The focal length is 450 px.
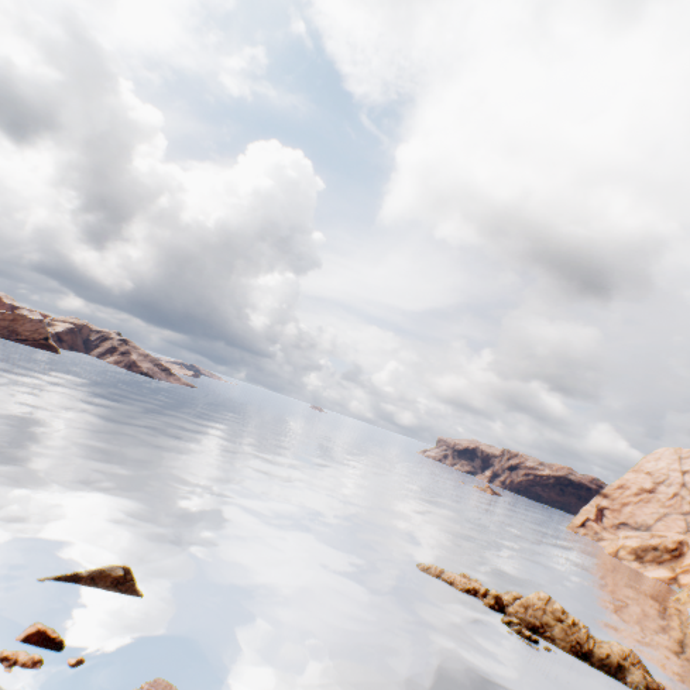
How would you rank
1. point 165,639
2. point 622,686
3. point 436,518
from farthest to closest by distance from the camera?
1. point 436,518
2. point 622,686
3. point 165,639

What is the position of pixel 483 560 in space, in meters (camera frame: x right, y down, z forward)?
(14.84, 23.51, 50.08)

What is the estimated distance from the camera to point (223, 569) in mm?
26012

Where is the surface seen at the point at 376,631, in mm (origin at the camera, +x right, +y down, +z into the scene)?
(1629, 15816, 25142)

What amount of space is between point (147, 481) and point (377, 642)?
74.7 feet

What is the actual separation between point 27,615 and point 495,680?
74.3 ft

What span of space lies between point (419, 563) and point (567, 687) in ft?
49.3

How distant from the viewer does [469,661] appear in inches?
1006

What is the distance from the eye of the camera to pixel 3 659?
549 inches

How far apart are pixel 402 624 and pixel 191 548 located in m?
13.5

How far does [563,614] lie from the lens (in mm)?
33113

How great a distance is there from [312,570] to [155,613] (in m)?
13.0

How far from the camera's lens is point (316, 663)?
2005cm

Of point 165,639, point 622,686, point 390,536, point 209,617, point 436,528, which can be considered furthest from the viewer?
point 436,528

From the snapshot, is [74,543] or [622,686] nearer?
[74,543]

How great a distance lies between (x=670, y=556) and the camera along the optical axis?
8309 cm

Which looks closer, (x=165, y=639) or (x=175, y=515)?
(x=165, y=639)

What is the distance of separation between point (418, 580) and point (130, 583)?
23.4 metres

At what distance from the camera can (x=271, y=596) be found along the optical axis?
24844 millimetres

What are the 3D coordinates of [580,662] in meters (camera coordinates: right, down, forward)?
(15.54, 21.13, 31.04)

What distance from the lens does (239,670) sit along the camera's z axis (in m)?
17.7

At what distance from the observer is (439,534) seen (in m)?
56.1

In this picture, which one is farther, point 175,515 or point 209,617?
point 175,515
